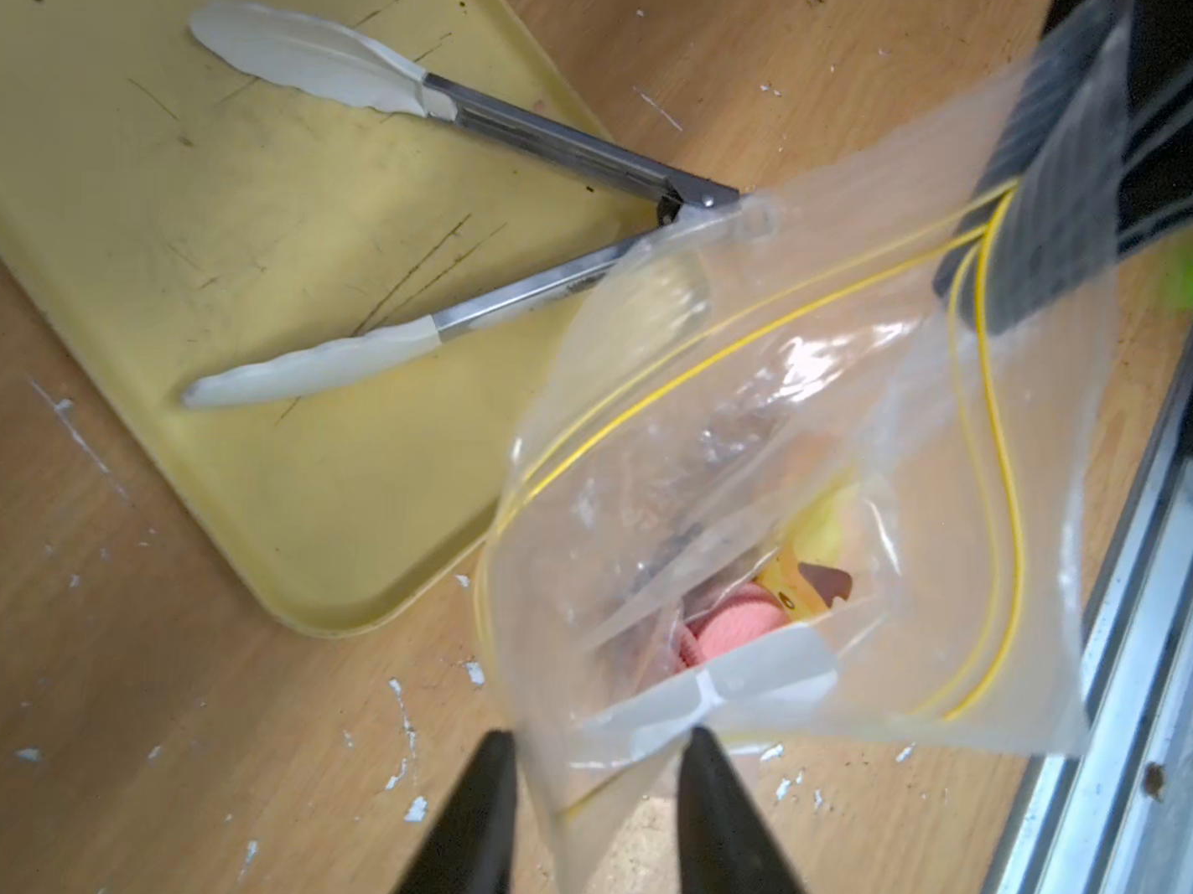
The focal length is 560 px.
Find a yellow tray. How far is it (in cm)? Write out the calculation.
Position in the image: (25, 191)
Edge pixels: (59, 339), (507, 3)
Span in pixels = √((507 − 59)² + (339 − 3)²) = 560 px
True span ≈ 23.0 cm
Depth = focal length × true span ÷ span in pixels = 560 × 23.0 ÷ 560 = 23.0 cm
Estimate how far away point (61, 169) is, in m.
0.220
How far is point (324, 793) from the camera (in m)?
0.204
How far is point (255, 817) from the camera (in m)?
0.198
